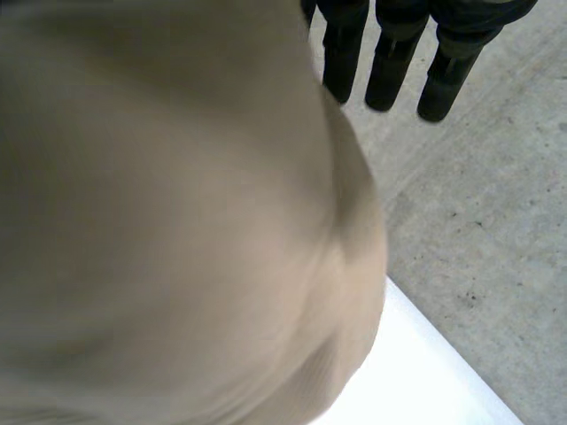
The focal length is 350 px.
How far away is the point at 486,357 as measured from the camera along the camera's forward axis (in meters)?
0.530

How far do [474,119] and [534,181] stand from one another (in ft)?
0.448

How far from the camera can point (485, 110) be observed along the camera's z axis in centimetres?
57.4

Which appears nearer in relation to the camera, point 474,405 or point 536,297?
point 474,405

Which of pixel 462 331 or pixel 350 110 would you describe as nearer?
pixel 462 331

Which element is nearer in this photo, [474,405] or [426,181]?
[474,405]

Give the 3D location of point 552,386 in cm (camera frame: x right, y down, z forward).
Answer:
(38.6, 25.1, 49.1)

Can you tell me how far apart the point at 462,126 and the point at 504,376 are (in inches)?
15.71

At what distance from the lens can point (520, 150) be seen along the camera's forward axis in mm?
545

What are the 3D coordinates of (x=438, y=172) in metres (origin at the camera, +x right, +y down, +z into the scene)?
(0.271, -0.064, 0.595)

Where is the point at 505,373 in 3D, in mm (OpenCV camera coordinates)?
(337, 245, 517)

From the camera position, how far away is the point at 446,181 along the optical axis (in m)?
0.588

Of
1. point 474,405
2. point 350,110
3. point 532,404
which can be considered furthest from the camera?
point 350,110

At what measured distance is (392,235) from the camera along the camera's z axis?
2.024ft

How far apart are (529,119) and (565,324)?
1.022ft

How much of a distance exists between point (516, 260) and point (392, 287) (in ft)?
0.625

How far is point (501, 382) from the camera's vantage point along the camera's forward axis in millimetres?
518

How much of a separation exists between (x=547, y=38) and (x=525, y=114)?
0.125m

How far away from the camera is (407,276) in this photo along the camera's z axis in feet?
1.958

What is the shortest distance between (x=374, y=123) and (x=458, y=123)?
0.144 metres

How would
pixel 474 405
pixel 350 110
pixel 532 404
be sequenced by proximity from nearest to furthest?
pixel 474 405, pixel 532 404, pixel 350 110

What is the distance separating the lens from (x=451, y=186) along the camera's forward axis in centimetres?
58.3

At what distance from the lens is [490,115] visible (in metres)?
0.570
